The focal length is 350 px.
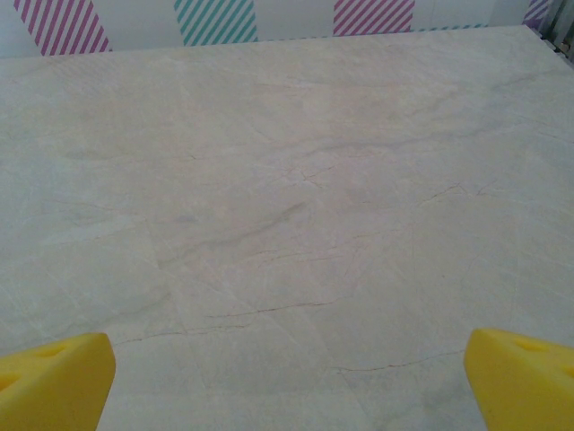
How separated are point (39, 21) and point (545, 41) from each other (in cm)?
56.0

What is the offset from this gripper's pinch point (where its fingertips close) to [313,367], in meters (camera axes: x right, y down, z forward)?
(0.012, 0.033, 0.067)

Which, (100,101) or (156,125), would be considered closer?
(156,125)

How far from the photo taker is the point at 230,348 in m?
0.17

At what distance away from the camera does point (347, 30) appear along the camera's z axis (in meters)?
0.40

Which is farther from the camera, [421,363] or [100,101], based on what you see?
[100,101]

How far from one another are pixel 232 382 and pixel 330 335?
0.05m

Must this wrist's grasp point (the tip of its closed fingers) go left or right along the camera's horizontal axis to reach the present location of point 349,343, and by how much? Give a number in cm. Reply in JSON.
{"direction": "right", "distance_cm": 3.0}

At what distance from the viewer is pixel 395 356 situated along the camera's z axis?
0.527ft

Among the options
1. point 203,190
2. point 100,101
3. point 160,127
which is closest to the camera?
point 203,190

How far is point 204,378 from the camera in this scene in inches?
6.30

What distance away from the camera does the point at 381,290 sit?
18.2 centimetres

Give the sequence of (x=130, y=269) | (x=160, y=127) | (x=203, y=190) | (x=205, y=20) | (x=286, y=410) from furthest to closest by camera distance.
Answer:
(x=205, y=20)
(x=160, y=127)
(x=203, y=190)
(x=130, y=269)
(x=286, y=410)

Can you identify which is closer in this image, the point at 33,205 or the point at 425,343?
the point at 425,343

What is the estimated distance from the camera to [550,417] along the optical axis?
0.07 meters

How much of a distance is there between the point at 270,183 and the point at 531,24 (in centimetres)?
38.7

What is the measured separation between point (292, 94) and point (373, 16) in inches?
6.66

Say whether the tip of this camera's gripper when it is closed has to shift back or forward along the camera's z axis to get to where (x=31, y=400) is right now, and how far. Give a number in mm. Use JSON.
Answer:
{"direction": "back", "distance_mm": 27}

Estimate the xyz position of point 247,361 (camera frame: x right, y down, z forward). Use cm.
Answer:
(-1.7, 6.7, 16.4)

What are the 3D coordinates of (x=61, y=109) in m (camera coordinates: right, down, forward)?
(-0.205, -0.099, 0.323)

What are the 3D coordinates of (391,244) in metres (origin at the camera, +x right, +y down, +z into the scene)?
(0.062, 0.016, 0.201)

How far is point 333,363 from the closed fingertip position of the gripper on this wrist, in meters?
0.08

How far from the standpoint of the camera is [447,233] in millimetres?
203

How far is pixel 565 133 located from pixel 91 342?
1.038 feet

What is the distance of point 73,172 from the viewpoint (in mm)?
263

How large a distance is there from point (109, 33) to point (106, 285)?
33.9cm

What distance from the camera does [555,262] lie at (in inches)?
7.32
